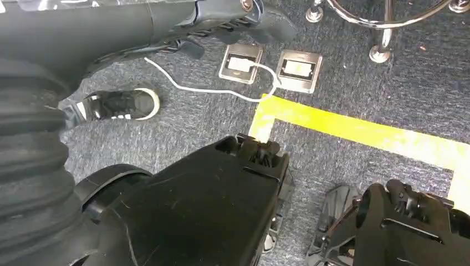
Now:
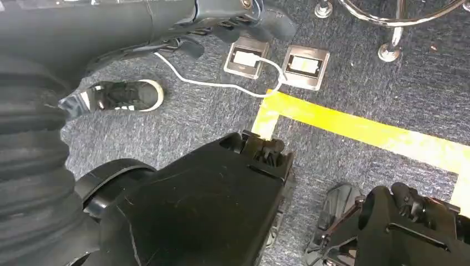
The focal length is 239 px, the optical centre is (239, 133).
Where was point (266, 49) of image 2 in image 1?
[260, 54]
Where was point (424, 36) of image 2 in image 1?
[413, 37]
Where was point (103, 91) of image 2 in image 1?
[100, 100]
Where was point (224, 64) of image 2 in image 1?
[219, 70]
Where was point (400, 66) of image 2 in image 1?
[391, 66]
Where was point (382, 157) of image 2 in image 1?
[378, 156]
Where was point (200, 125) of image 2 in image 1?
[197, 131]
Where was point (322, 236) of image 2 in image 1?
[323, 238]
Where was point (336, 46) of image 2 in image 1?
[328, 49]
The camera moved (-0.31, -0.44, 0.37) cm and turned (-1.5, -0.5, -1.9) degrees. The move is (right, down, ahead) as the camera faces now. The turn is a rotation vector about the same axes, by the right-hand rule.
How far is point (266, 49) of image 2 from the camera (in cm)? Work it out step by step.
In image 1: (260, 54)
Lens distortion: small
Corrected for the turn = (260, 54) rotated by (1.5, 0.5, 1.9) degrees = (265, 48)
Parallax in x = 265 − 266 = -1 px, too small to triangulate
Estimated depth ≈ 77.6 cm
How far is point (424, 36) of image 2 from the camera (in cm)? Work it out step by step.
In image 1: (413, 37)
Lens distortion: small
Corrected for the turn = (413, 37) rotated by (1.5, 0.5, 1.9) degrees = (421, 35)
Parallax in x = 421 − 424 = -3 px, too small to triangulate
Estimated depth ≈ 64.1 cm
